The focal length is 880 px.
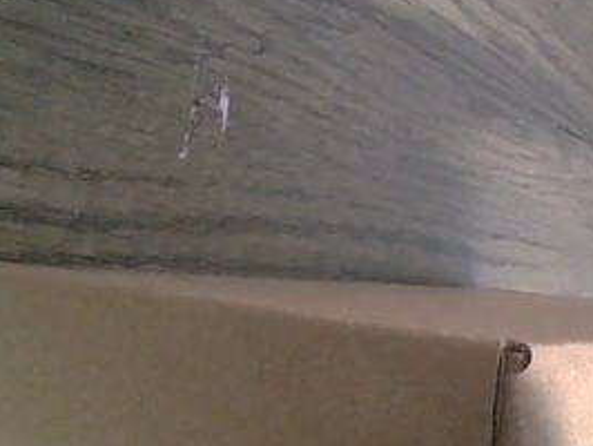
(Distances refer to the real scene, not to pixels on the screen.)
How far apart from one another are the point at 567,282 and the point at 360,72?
0.171m

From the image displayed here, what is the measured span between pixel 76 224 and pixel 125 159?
0.062 feet

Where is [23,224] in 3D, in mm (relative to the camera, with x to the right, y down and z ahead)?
(-56, 0, 197)

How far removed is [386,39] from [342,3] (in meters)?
0.023

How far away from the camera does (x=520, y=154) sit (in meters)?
0.348

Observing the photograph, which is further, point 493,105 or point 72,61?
point 493,105

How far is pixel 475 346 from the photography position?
0.304 feet

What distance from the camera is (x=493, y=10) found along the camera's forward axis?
0.325 meters

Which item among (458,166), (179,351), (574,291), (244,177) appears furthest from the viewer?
(574,291)

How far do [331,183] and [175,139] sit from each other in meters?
0.058

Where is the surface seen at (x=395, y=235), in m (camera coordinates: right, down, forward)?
(0.033, 0.004, 0.290)

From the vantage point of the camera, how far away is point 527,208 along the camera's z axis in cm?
35.3

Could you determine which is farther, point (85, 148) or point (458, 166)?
point (458, 166)

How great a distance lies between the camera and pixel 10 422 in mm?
152

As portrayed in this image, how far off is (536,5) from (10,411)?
27.3 cm

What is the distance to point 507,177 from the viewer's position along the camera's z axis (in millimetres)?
341

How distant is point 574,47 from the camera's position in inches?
14.82

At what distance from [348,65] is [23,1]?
103 mm

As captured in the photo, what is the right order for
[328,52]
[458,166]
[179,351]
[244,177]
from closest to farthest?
[179,351], [244,177], [328,52], [458,166]

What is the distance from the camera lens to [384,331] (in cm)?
10.1

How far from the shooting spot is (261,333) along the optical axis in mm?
114

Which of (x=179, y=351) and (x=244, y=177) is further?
(x=244, y=177)

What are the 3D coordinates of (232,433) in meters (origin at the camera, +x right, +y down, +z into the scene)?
(-0.008, 0.027, 0.116)
